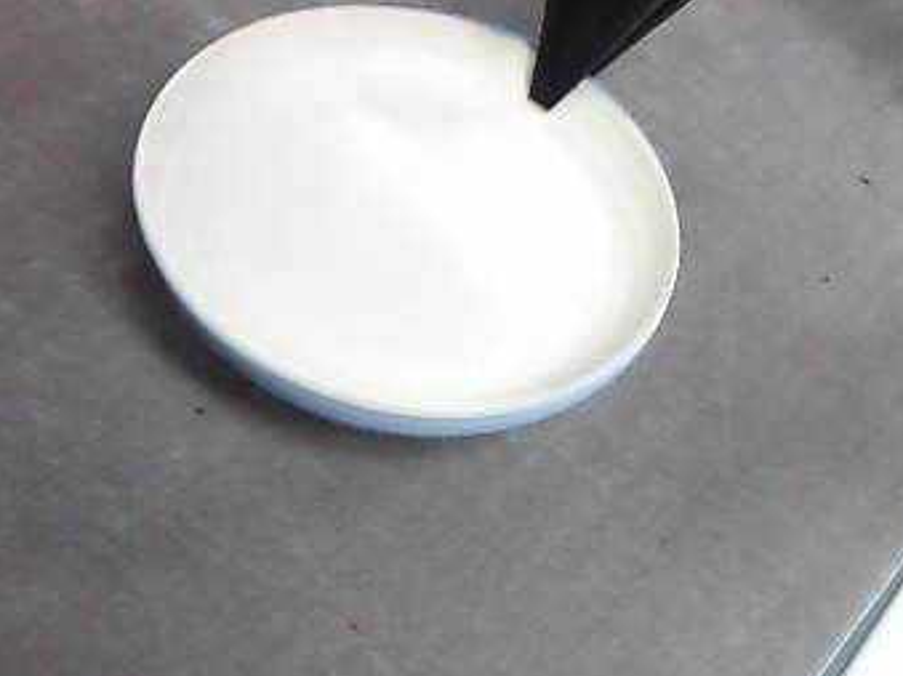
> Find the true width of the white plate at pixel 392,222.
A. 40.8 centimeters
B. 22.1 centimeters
B
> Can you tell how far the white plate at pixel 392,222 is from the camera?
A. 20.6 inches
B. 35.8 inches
A
